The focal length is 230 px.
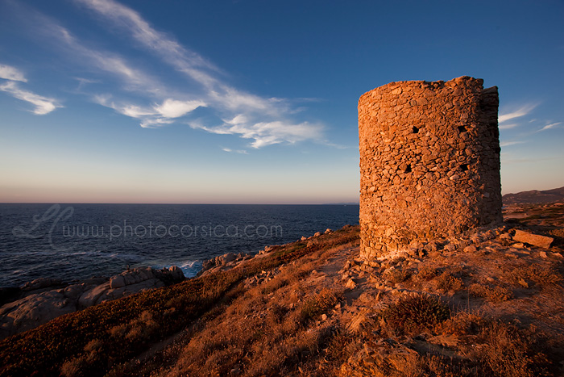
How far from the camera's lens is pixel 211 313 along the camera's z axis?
28.1 feet

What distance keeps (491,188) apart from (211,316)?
11094 mm

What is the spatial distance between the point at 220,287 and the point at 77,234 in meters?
51.1

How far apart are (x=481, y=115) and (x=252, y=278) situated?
12259 mm

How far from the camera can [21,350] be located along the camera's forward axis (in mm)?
6777

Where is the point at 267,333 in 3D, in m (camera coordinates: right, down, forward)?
(-0.36, 3.68, 5.80)

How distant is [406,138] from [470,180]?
2.52 m

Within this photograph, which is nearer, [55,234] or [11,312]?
[11,312]

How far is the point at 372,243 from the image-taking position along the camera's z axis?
935 cm

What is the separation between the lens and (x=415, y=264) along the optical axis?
24.6 ft

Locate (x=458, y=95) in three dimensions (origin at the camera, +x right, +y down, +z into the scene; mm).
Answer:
(6254, -3291, 8109)

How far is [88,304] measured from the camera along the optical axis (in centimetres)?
1448

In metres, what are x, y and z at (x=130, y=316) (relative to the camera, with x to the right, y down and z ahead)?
(-5.65, 4.79, 8.54)

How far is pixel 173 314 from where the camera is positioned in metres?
8.62

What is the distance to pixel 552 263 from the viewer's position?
6.00 m

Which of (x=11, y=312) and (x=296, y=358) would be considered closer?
(x=296, y=358)

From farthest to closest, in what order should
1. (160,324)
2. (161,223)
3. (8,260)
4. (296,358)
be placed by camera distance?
1. (161,223)
2. (8,260)
3. (160,324)
4. (296,358)

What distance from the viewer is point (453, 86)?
26.9 ft

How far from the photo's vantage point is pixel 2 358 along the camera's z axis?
650 centimetres

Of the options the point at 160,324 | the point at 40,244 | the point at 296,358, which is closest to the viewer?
the point at 296,358

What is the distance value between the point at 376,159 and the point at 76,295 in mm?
20727

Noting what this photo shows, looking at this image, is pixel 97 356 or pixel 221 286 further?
pixel 221 286

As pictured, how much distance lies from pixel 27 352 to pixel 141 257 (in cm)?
2686
